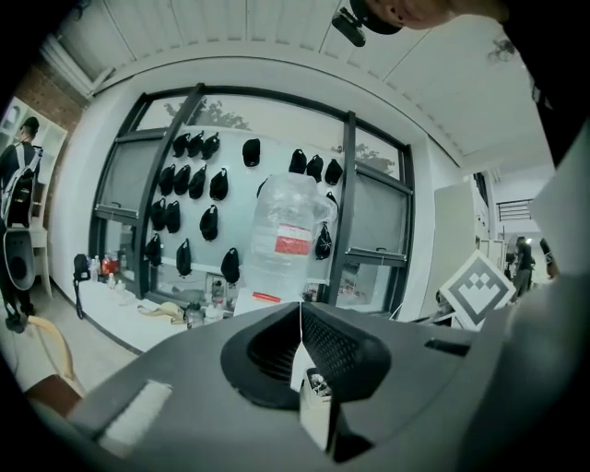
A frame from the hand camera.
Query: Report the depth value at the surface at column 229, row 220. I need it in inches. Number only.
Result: 39.6
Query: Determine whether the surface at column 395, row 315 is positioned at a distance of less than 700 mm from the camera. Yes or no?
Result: no
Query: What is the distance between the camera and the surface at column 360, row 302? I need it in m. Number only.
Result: 1.310
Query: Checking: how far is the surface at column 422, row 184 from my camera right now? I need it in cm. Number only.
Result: 119.7
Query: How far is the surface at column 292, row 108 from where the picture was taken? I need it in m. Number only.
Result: 1.133
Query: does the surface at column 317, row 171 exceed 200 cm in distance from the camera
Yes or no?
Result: no
